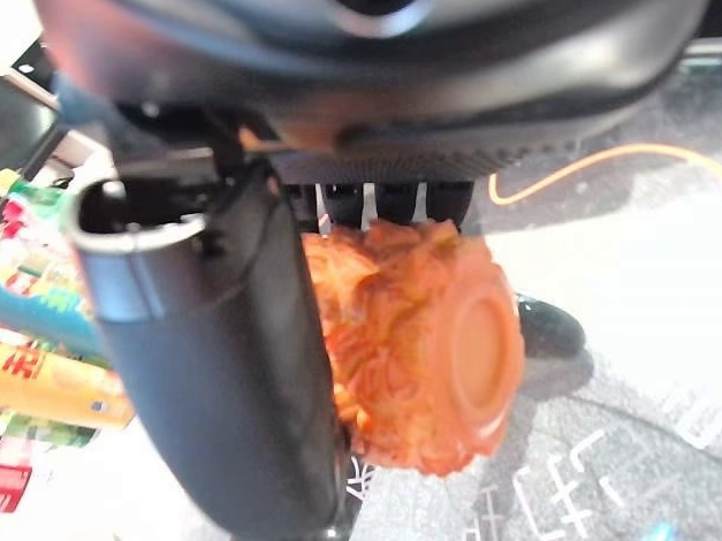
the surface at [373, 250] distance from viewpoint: 10.9 cm
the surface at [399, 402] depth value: 9.2 cm
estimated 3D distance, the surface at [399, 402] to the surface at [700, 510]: 10.7 cm
